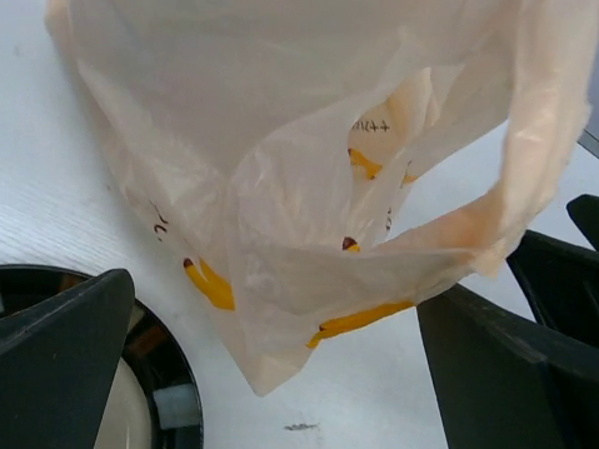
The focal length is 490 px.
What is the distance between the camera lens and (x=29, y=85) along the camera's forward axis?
339 mm

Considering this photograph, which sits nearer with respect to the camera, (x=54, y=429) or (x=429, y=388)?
(x=54, y=429)

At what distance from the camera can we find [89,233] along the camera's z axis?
0.337 meters

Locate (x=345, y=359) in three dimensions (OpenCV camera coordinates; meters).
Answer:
(0.039, 0.113, 0.409)

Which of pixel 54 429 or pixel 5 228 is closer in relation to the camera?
pixel 54 429

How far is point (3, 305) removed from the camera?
29.0 centimetres

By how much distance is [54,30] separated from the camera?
0.344m

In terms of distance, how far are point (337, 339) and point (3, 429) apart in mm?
341

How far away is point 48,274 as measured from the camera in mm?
298

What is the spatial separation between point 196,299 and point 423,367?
0.218 meters

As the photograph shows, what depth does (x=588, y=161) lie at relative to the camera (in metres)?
0.620

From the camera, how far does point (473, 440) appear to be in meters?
0.105

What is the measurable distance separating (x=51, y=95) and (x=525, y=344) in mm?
355

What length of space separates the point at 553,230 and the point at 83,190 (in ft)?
1.623

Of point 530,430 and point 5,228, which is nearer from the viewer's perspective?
point 530,430

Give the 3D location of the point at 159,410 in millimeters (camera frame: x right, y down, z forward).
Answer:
(-92, 123, 319)

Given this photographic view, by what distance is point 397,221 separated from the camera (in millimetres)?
465

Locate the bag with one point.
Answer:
(323, 130)
